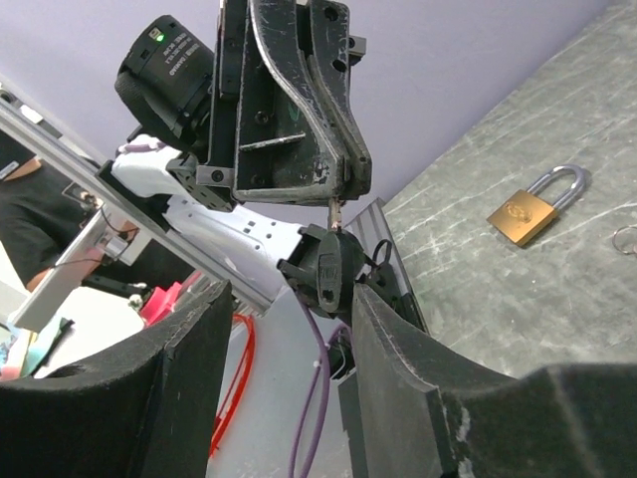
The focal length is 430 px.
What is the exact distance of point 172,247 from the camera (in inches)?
30.41

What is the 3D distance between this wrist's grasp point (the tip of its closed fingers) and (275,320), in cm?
65.4

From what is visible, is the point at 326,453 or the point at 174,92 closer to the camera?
the point at 174,92

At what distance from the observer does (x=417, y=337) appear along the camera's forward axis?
0.095 metres

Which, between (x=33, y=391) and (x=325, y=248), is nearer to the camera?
(x=33, y=391)

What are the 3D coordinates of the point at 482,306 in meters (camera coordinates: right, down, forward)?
(0.165, 0.068, 0.440)

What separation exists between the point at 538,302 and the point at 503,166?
235 millimetres

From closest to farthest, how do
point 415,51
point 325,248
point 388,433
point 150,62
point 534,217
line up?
point 388,433, point 325,248, point 150,62, point 534,217, point 415,51

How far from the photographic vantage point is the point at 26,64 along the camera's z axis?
67.8cm

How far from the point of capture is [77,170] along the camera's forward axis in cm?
69.8

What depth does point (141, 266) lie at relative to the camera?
1.448 meters

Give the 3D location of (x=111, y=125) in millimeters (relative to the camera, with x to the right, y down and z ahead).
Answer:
(-355, -194, 729)

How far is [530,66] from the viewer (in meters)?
0.674

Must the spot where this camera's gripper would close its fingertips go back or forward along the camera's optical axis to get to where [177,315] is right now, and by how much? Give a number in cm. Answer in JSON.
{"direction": "back", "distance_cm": 4.1}

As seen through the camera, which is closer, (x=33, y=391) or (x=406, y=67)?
(x=33, y=391)

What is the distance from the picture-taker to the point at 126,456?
0.208 feet

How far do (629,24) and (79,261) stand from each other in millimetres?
1007

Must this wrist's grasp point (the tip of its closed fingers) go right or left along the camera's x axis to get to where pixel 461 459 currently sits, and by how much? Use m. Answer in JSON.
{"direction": "right", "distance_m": 0.027}

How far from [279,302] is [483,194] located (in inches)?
17.02

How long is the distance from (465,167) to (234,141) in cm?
49.1

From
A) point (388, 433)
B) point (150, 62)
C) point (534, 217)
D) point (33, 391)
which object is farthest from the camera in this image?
point (534, 217)

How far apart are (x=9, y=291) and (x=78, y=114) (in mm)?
2885

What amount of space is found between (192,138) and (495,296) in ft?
1.061

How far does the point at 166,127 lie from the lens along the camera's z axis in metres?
0.295

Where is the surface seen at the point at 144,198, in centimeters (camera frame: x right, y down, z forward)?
(-22.4, -5.2, 55.0)

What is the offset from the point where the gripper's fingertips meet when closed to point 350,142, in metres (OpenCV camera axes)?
(0.021, -0.051, 0.000)

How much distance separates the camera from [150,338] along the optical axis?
0.302ft
